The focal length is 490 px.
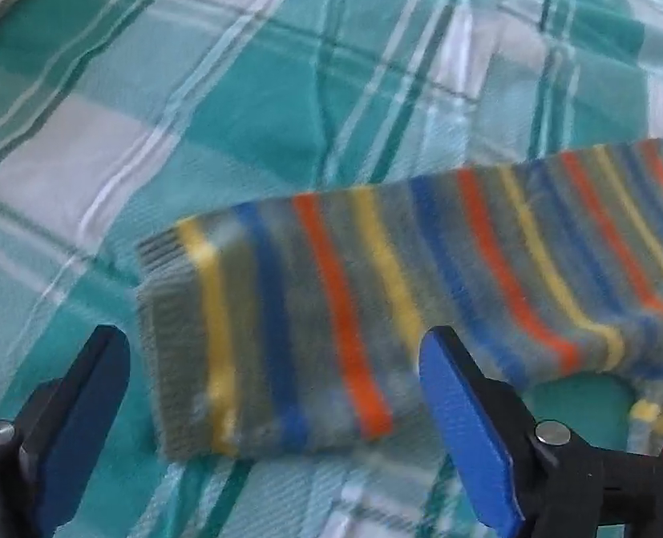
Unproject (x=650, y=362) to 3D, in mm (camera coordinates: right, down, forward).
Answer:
(157, 50, 205)

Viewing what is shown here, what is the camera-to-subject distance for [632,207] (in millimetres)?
247

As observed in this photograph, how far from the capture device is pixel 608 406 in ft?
0.66

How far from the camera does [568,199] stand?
239 millimetres

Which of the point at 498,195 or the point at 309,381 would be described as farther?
the point at 498,195

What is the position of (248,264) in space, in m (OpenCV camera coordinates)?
(-0.032, -0.002, 0.189)

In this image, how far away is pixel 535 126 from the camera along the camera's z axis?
0.26m

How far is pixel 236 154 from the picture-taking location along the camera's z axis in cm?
22.0

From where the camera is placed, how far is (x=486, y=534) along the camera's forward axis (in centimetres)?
17.2

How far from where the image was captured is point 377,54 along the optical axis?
25.9 cm

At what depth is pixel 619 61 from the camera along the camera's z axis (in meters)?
0.31

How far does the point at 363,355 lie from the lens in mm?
190

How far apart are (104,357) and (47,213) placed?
0.437 feet

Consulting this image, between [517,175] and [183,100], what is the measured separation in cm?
17.4

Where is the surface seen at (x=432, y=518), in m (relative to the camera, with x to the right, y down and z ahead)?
(0.041, 0.097, 0.172)

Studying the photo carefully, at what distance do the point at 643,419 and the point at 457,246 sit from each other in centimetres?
12.9

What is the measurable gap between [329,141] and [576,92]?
0.577 ft

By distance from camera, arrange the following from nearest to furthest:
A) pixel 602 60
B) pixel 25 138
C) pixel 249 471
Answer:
pixel 249 471, pixel 25 138, pixel 602 60

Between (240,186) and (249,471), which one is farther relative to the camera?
(240,186)

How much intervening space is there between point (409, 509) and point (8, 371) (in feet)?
0.54

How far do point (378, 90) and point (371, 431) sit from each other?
0.17m

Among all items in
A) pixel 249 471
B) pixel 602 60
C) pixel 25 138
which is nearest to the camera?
pixel 249 471
